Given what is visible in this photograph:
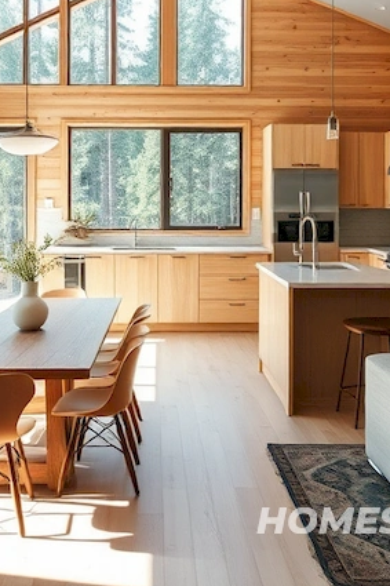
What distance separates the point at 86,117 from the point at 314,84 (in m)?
2.60

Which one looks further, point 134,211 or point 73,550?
point 134,211

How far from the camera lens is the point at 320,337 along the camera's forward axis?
5.15m

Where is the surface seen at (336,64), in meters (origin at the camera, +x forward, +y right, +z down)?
(7.93, 1.61, -2.59)

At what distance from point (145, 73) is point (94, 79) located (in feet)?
1.88

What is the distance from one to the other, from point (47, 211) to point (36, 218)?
14 cm

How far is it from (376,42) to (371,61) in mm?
228

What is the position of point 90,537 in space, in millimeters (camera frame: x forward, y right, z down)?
(3161, -444, 1013)

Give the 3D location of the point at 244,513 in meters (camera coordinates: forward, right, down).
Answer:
(3.39, 0.22, 0.98)

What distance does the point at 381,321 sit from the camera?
475cm

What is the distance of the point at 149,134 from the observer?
26.2ft

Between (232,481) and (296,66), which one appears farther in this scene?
(296,66)

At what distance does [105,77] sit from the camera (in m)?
7.79

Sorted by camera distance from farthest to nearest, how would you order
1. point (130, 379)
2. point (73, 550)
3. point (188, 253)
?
1. point (188, 253)
2. point (130, 379)
3. point (73, 550)

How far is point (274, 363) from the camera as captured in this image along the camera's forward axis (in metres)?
5.37

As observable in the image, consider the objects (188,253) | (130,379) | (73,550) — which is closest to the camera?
(73,550)

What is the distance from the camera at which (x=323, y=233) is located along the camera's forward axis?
7759 mm

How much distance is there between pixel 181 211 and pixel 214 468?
454cm

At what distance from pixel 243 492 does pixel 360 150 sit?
5.15 metres

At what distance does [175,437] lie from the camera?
4.44 metres

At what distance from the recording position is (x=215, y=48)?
786cm

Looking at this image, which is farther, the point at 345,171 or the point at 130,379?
the point at 345,171

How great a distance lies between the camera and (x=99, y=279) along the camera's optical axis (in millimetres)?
7513
